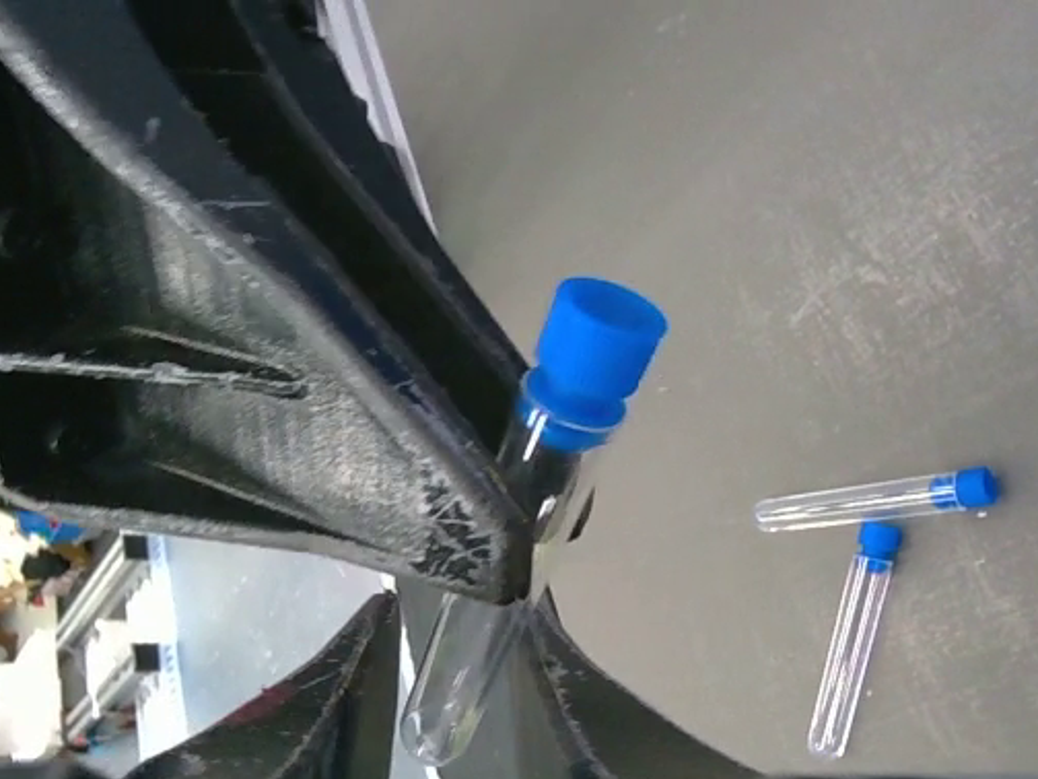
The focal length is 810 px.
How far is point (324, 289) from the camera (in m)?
0.09
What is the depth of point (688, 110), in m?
0.37
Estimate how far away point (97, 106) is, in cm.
8.6
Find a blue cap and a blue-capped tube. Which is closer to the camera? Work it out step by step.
Blue cap: at (604, 330), depth ≈ 8.2 cm
Blue-capped tube: at (971, 489), depth ≈ 25.7 cm
Depths: 8.2 < 25.7
Answer: blue cap
